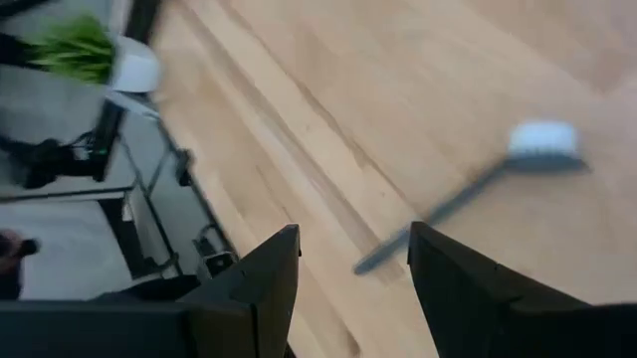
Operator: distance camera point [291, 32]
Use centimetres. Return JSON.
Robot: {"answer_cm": 34.9}
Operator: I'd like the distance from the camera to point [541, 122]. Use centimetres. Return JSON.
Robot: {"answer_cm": 21.0}
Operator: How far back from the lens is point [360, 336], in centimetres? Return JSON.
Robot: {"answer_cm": 31.1}
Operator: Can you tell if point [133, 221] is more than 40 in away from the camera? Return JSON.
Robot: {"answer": true}
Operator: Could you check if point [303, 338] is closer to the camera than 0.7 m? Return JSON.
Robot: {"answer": true}
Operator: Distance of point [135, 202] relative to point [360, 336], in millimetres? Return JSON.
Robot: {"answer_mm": 2698}
